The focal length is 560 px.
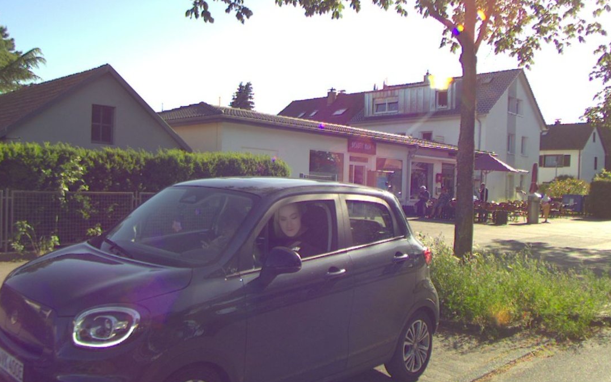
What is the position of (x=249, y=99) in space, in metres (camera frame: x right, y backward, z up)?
(-7.52, -74.55, 11.74)

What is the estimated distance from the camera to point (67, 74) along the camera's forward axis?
644 inches

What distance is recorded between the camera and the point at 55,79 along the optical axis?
55.3ft

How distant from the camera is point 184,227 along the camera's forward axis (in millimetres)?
4605

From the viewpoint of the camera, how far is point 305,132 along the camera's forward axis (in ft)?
72.0

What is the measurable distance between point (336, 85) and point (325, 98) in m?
1.71

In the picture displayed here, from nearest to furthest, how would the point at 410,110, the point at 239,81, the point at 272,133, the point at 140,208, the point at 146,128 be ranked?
the point at 140,208 → the point at 146,128 → the point at 272,133 → the point at 410,110 → the point at 239,81

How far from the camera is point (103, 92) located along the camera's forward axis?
49.6 ft

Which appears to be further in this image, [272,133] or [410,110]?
[410,110]

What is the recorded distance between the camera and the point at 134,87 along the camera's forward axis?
1567 cm

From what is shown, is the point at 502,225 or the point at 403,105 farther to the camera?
the point at 403,105

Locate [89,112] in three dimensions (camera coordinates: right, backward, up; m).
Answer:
(-7.21, -18.02, 2.53)

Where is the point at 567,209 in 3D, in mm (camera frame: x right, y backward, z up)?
(14870, -35355, -1030)

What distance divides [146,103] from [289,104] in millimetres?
40802

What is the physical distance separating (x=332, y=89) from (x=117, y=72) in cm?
3837

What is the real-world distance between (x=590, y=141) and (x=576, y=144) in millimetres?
2036

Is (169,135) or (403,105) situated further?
(403,105)

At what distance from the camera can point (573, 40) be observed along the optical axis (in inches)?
419

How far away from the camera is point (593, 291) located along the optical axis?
859 cm

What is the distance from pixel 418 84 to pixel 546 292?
3693 cm

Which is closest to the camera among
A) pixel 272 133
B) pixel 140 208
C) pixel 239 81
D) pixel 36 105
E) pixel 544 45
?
pixel 140 208

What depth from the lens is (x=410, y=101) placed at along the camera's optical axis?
1723 inches

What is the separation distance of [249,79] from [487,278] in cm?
7024
